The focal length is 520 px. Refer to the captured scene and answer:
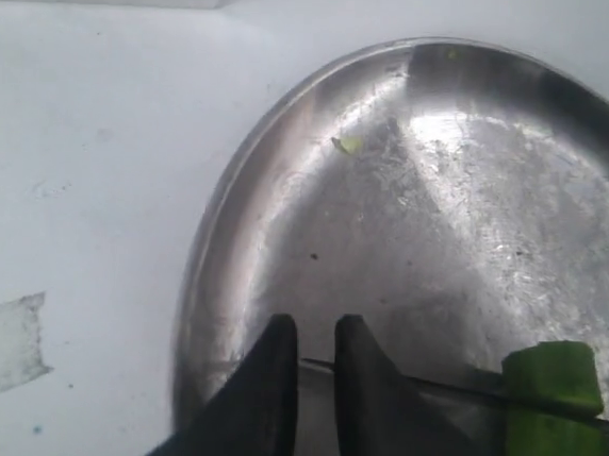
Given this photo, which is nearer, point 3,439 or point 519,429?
point 3,439

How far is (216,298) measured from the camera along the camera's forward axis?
15.3cm

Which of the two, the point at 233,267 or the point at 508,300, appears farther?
the point at 508,300

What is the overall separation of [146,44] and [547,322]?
0.581 feet

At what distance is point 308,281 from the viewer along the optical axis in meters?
0.168

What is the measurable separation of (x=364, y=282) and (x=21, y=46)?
12.9 centimetres

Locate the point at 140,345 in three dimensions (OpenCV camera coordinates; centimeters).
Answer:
(-4.3, 3.1, 14.0)

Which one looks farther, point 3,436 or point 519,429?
point 519,429

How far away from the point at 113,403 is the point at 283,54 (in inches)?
5.16

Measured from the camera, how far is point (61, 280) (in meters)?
0.140

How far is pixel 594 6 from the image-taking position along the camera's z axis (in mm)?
292

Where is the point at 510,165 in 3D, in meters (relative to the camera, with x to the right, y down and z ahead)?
(0.088, -0.027, 0.224)

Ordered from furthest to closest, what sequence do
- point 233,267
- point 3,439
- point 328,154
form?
point 328,154 > point 233,267 > point 3,439

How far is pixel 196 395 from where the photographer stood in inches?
5.43

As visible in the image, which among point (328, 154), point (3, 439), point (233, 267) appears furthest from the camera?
point (328, 154)

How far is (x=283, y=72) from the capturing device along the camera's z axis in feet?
0.630

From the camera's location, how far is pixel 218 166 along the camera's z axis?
16.7 cm

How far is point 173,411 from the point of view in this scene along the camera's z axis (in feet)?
0.442

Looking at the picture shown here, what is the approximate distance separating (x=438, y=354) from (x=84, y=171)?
0.414ft

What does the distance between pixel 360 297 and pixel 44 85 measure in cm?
11.7

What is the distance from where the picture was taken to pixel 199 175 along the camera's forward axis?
0.538ft

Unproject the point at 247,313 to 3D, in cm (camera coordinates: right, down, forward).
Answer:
(-1.7, 2.5, 15.6)

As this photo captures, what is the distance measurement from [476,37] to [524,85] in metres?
0.034
